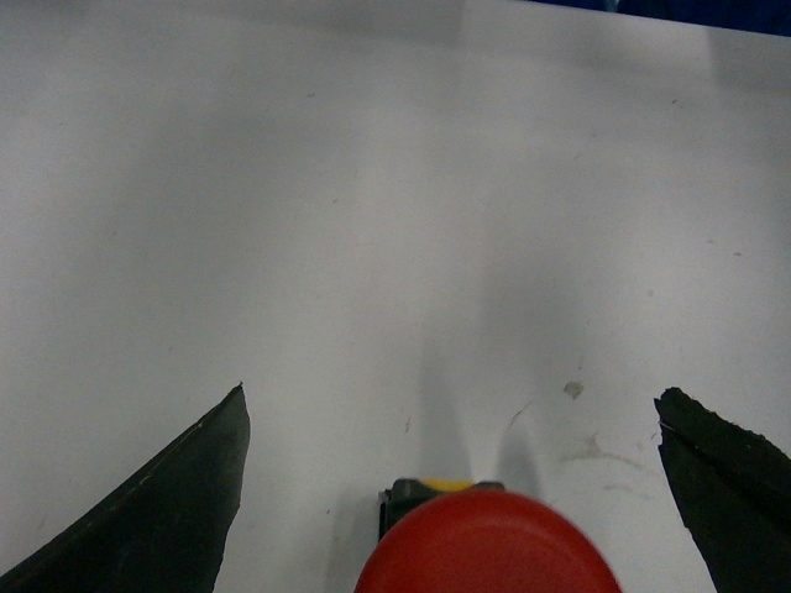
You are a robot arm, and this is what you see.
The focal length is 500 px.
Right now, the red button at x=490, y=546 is 35 mm from the gripper tips.
